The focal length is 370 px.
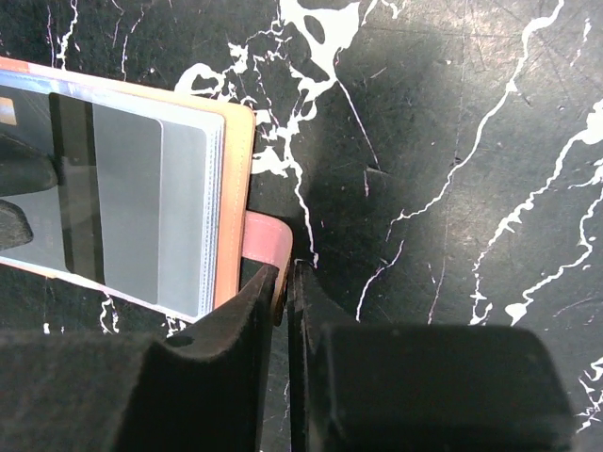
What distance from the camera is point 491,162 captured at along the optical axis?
0.124m

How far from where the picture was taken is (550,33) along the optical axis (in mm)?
107

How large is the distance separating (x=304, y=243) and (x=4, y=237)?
0.101 m

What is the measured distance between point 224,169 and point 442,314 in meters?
0.105

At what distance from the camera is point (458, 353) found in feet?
0.123

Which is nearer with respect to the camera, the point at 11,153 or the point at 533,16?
the point at 533,16

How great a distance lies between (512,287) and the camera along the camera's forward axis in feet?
0.455

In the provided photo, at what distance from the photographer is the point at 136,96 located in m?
0.142

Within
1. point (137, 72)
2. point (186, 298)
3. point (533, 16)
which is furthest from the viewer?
point (186, 298)

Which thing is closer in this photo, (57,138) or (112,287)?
(57,138)

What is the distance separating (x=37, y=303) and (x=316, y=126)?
19.3 centimetres

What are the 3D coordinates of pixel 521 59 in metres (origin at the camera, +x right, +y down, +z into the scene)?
(0.066, -0.051, 0.111)

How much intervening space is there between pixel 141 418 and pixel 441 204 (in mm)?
121

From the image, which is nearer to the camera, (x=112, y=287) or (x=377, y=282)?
(x=377, y=282)

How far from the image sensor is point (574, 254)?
5.06 inches

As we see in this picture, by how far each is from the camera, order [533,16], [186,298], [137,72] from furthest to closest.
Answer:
1. [186,298]
2. [137,72]
3. [533,16]

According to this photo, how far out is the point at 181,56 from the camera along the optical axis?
0.445ft

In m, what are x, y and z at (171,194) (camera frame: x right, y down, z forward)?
(-0.054, -0.014, 0.153)

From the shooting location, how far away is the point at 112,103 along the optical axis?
14.5 centimetres

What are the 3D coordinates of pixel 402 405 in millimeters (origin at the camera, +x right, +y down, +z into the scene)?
(9, 16, 34)

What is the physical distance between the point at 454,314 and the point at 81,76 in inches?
7.02

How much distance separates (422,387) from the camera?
35 millimetres

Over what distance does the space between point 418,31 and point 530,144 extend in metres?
0.051
